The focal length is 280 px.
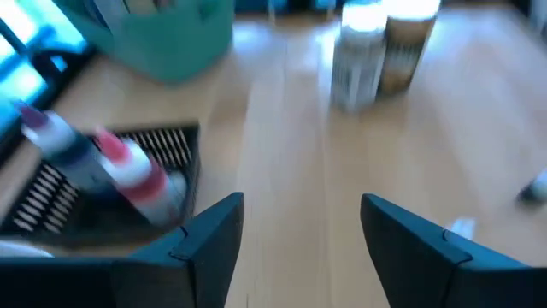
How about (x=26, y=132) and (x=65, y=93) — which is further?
(x=65, y=93)

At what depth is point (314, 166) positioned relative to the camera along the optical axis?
0.298 metres

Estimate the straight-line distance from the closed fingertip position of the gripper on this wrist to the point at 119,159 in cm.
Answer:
14.6

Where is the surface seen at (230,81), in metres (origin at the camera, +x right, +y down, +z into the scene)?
(-0.067, -0.110, 0.405)

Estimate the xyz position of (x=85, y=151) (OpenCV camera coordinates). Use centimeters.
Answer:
(-16.7, -0.5, 23.9)

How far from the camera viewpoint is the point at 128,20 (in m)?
0.317

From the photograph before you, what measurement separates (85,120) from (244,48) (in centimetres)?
26.1

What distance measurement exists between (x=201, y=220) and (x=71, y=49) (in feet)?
1.710

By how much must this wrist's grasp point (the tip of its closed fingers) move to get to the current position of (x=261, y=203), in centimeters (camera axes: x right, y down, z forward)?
(-2.5, 2.7, 16.5)

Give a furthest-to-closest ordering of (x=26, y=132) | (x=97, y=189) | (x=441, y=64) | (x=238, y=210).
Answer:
(x=441, y=64) → (x=97, y=189) → (x=26, y=132) → (x=238, y=210)

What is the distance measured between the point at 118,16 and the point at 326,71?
1.048 feet

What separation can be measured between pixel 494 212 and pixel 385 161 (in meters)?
0.105

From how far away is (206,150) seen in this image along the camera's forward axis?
325mm

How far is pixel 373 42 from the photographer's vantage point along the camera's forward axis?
27.5cm

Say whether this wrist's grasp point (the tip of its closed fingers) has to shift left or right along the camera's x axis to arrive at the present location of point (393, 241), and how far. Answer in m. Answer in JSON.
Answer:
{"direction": "right", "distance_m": 0.024}

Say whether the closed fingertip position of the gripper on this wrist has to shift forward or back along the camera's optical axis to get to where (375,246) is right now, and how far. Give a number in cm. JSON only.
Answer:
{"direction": "back", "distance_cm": 1.8}

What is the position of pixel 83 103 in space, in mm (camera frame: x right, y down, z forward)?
(-283, -79, 403)

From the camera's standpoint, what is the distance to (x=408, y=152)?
11.80 inches

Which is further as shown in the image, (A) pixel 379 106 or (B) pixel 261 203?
(A) pixel 379 106

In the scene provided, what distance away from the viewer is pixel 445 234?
0.070 metres

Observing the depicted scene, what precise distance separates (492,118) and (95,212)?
17.80 inches

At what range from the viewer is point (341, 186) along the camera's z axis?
280mm

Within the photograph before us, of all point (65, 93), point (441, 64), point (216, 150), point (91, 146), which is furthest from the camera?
point (65, 93)

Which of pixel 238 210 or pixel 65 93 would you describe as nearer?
pixel 238 210

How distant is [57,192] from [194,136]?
144 millimetres

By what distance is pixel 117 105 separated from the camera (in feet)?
1.284

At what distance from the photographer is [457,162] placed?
0.286 meters
